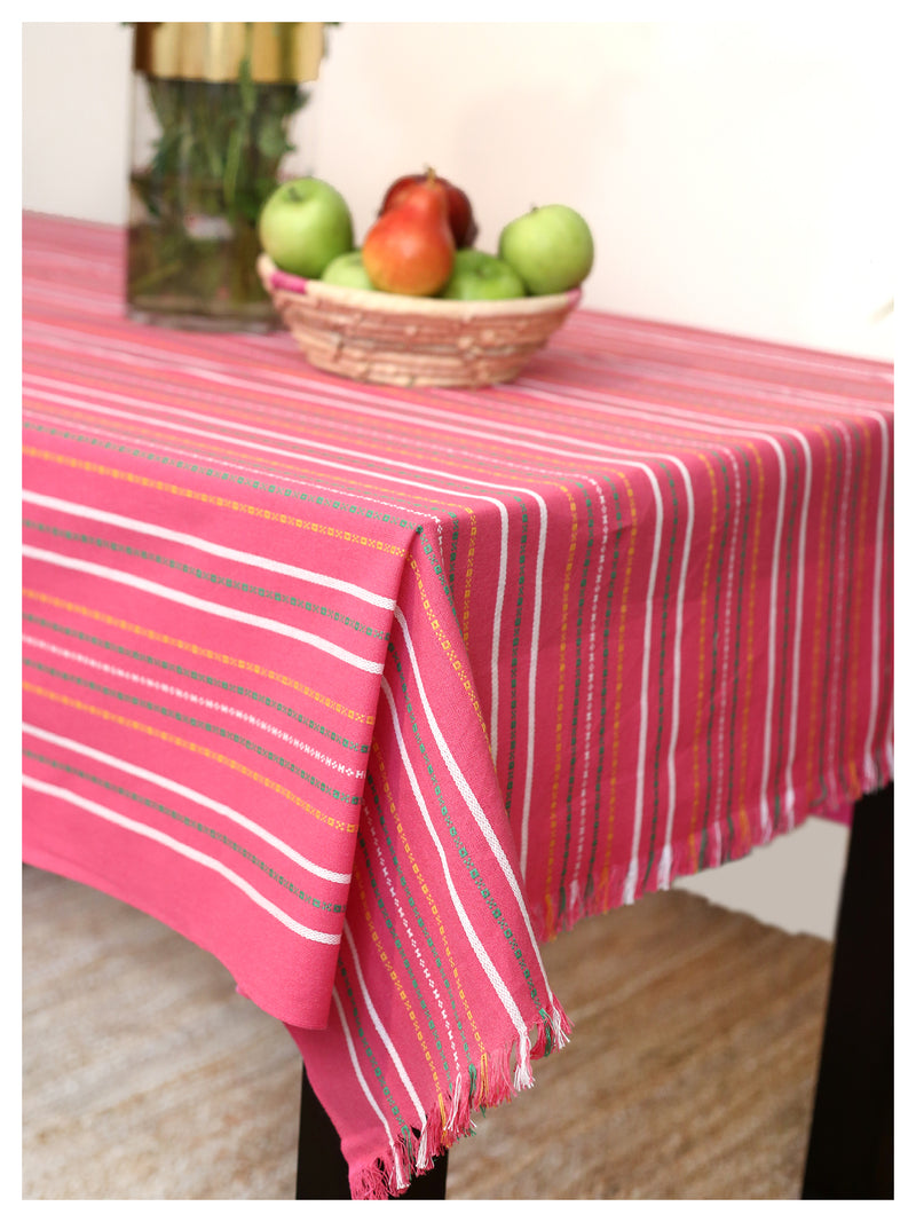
[INFO] width (the glass vase) (centimetres): 13
[INFO] width (the green apple at (306, 226)) (centimetres): 8
[INFO] width (the red and yellow pear at (412, 242)) (centimetres): 7
[INFO] the green apple at (306, 226) / the red and yellow pear at (412, 242) distance (centimetres): 12
